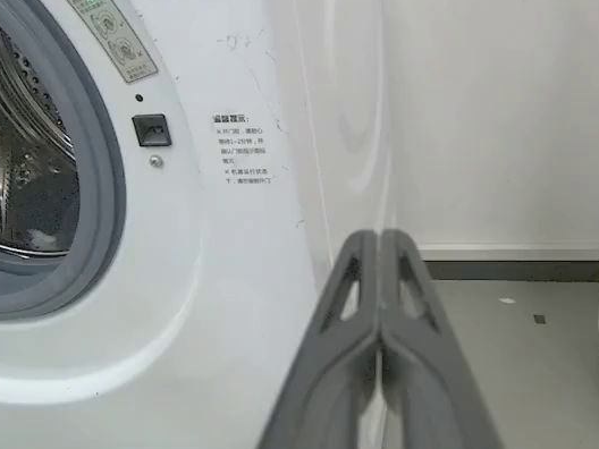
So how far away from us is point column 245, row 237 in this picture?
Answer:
Approximately 38.5 cm
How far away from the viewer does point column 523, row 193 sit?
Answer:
Approximately 84.8 cm
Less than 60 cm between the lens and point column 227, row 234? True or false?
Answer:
True
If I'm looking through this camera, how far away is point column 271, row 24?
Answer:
Approximately 31.5 cm
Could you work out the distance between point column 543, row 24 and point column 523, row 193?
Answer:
Approximately 25.9 cm
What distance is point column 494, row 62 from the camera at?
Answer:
Approximately 76.2 cm
